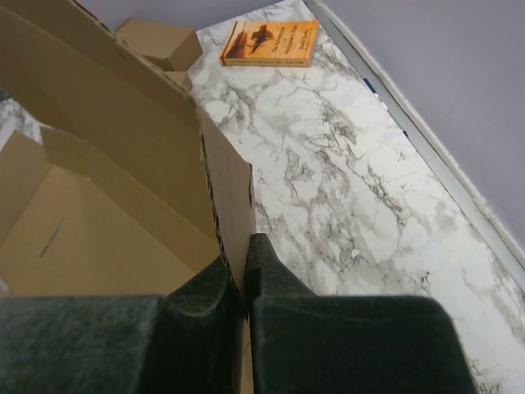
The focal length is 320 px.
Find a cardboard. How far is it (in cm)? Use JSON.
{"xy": [172, 47], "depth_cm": 60.3}
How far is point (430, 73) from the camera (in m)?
0.436
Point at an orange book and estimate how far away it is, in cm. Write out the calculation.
Pixel: (281, 44)
Endpoints: (225, 43), (314, 43)
Size in the image = 314 − 225 = 89 px
Actual size ≈ 17.4 cm
Depth = focal length × actual size / size in the image = 320 × 17.4 / 89 = 62.6 cm
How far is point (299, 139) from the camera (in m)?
0.501
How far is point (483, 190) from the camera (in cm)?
40.8
